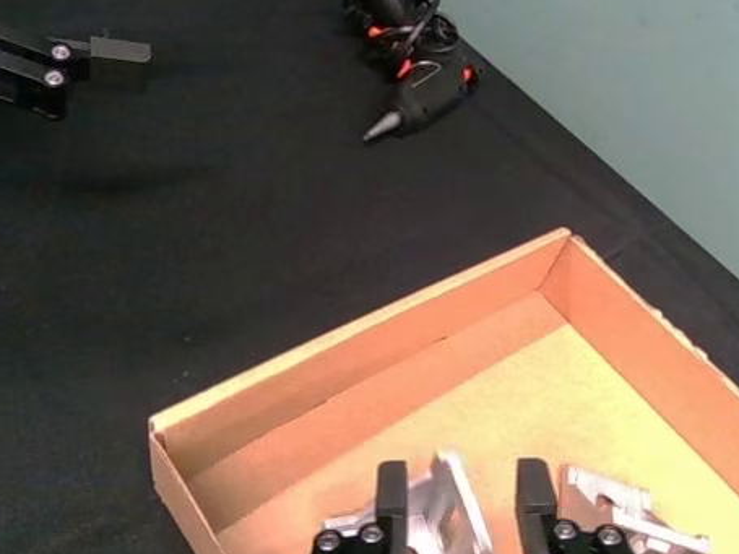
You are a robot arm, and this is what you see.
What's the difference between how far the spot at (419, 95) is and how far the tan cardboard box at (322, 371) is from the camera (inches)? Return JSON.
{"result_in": 5.8}
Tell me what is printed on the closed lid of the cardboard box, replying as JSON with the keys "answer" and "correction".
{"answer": null, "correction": "The cardboard box is open at the top, with no closed lid in view."}
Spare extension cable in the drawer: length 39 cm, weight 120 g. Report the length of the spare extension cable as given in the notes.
39 cm
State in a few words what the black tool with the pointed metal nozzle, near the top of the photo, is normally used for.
Applying hot glue
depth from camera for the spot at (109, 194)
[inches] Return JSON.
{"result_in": 11.7}
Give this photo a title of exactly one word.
Workbench
